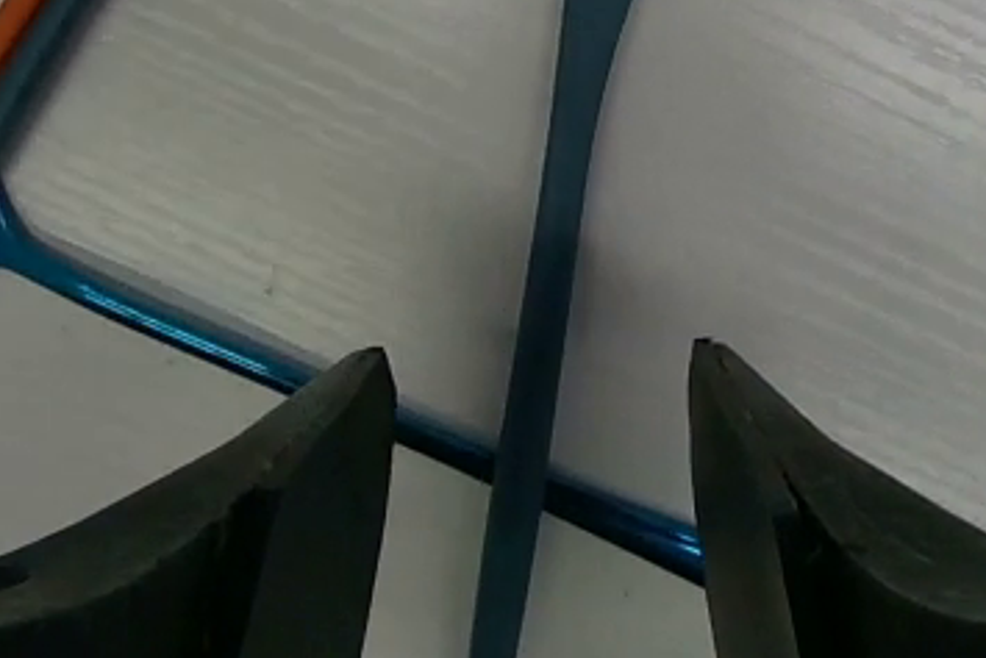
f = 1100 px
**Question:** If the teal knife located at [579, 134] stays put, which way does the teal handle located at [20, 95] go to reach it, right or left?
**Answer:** Right

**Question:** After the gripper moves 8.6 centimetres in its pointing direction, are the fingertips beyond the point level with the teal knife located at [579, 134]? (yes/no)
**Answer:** Yes

